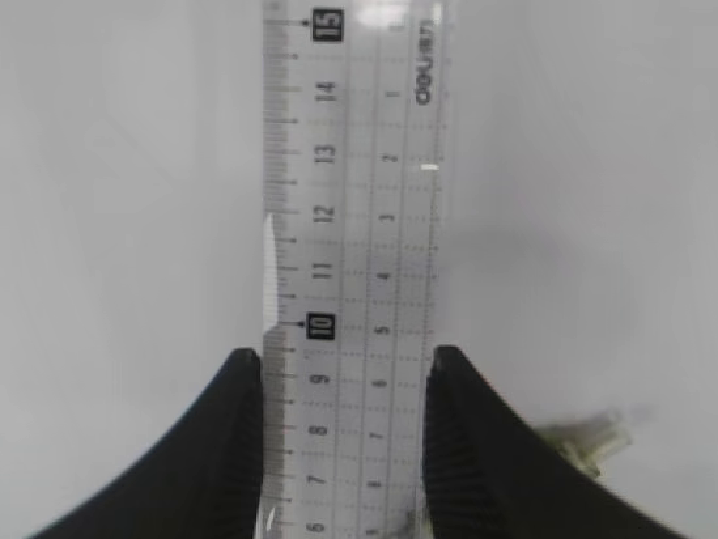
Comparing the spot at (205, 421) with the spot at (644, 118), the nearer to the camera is the spot at (205, 421).
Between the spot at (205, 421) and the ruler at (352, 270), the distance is 4.0 cm.
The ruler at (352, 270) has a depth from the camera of 11.8 cm.
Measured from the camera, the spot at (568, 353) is 16.2 cm away.
